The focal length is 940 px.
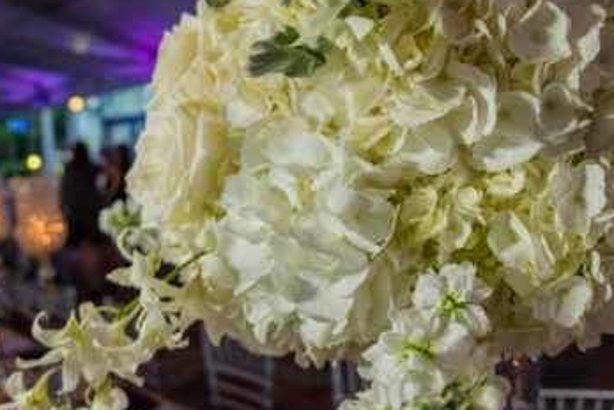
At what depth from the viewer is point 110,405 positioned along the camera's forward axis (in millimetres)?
773

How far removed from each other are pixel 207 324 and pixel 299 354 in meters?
0.12

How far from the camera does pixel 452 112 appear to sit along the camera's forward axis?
2.39 ft

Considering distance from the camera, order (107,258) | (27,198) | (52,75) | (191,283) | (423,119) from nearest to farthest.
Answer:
1. (423,119)
2. (191,283)
3. (52,75)
4. (27,198)
5. (107,258)

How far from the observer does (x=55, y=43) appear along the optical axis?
10.7ft

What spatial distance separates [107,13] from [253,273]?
2.49m

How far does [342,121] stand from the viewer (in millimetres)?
757

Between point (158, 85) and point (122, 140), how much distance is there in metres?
4.14

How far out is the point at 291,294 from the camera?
75cm

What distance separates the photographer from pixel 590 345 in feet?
2.79

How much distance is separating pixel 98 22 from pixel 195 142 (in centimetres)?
258

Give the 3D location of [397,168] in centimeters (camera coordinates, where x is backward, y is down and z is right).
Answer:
(-75, -3, 7)

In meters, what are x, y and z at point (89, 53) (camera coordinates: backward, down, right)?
(-3.38, -0.56, -0.80)

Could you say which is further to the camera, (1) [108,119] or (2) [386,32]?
(1) [108,119]

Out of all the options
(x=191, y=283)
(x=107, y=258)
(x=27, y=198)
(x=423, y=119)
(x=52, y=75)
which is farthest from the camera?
(x=107, y=258)

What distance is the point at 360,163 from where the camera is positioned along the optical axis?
2.38 feet

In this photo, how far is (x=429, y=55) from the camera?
2.34 ft

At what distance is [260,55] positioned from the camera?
709 mm

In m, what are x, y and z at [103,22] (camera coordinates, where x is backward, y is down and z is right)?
(-3.18, -0.63, -0.70)

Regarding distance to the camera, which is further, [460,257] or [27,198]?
[27,198]

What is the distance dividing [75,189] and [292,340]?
696 cm

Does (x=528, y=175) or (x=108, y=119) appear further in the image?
(x=108, y=119)

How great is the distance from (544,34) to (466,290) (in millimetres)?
216
